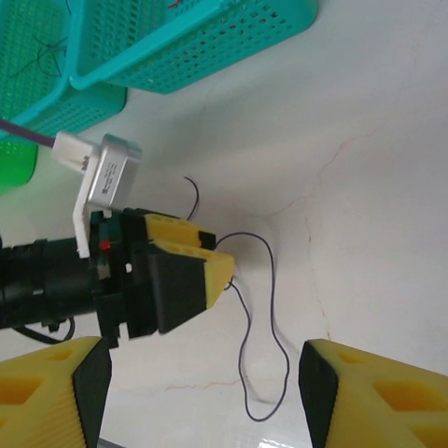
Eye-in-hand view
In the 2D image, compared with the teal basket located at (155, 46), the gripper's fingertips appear lower.
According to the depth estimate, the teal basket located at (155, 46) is 290 mm from the camera.
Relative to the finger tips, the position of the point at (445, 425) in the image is lower.
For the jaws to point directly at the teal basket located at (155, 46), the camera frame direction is up.
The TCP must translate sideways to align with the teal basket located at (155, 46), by 39 mm to the left.
